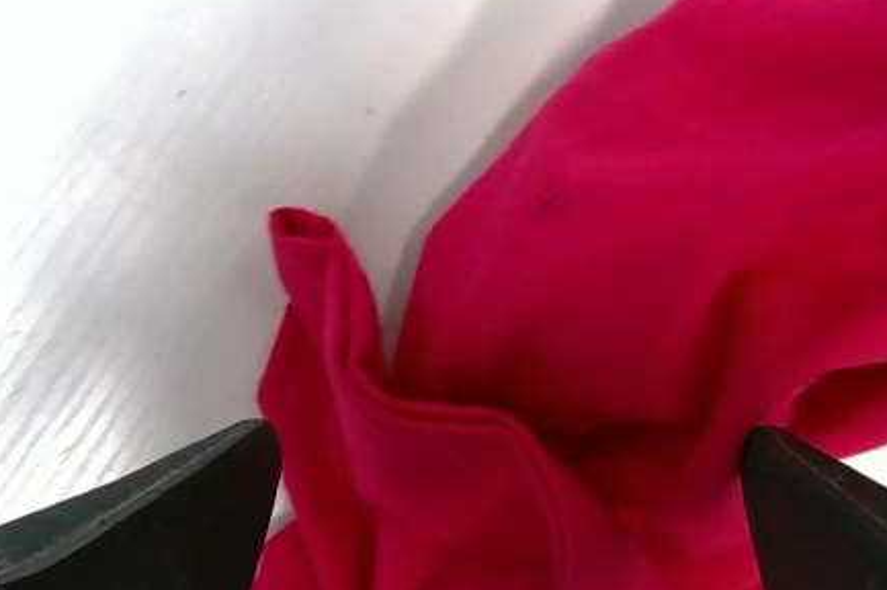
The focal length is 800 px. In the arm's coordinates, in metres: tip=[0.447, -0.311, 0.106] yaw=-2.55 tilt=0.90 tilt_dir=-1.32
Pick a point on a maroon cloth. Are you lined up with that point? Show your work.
Maroon cloth: at (877, 187)
Spot straight below the gripper: (504, 438)
Offset right in the picture ≈ 0.054 m
Offset up in the picture ≈ 0.046 m
Picture right, in the arm's axes = (cos(yaw), sin(yaw)) = (cos(-2.55), sin(-2.55)) = (-0.830, -0.558)
Picture up, in the arm's axes = (-sin(yaw), cos(yaw)) = (0.558, -0.830)
Move = offset right × picture right + offset up × picture up = 0.054 × (-0.830, -0.558) + 0.046 × (0.558, -0.830) = (-0.019, -0.068) m
Goal = tip + move = (0.447, -0.311) + (-0.019, -0.068) = (0.428, -0.379) m
Length of the move = √((-0.019)² + (-0.068)²) = 0.071 m
Lined up (within 0.02 m)? 0.071 ≥ 0.02, so no
